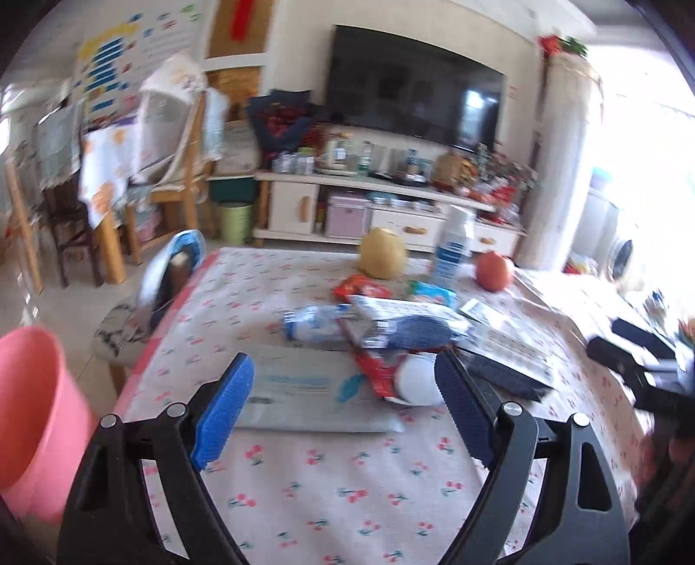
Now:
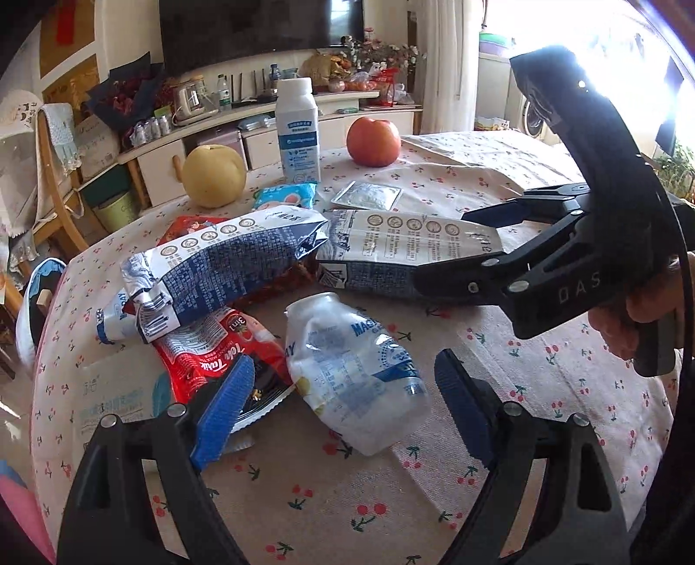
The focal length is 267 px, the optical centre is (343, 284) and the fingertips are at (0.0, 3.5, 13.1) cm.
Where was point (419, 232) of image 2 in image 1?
[513, 349]
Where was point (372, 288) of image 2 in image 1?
[480, 372]
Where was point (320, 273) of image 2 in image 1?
[458, 354]
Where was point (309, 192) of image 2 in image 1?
[450, 298]
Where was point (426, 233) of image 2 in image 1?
[517, 351]
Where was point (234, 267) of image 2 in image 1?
[419, 331]
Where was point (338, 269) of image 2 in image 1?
[467, 355]
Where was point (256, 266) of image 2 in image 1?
[432, 338]
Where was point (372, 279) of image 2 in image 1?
[483, 367]
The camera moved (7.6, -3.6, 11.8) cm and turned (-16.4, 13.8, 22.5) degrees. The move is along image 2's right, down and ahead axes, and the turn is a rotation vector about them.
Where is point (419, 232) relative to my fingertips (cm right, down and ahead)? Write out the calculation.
Same point in image 1: (513, 349)
Lens distortion: too large to triangulate
Estimated depth: about 17.3 cm
Right of the camera: about 5.2 cm
Down from the camera: about -3.5 cm
From the fingertips = (right, down, depth) - fingertips = (5.2, -3.5, 17.3) - (0.0, 3.5, 13.1) = (5.2, -7.0, 4.2) cm
Between the fingers? no
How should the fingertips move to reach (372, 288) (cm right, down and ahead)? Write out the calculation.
Same point in image 1: (480, 372)
Lens distortion: too large to triangulate
Estimated depth: about 17.3 cm
Right of the camera = (x - centre x) * depth / focal length = (372 - 343) * 17.3 / 267 = 1.9 cm
Down from the camera = (y - centre y) * depth / focal length = (288 - 284) * 17.3 / 267 = 0.3 cm
From the fingertips = (right, down, depth) - fingertips = (1.9, 0.3, 17.3) - (0.0, 3.5, 13.1) = (1.9, -3.2, 4.2) cm
Between the fingers? no
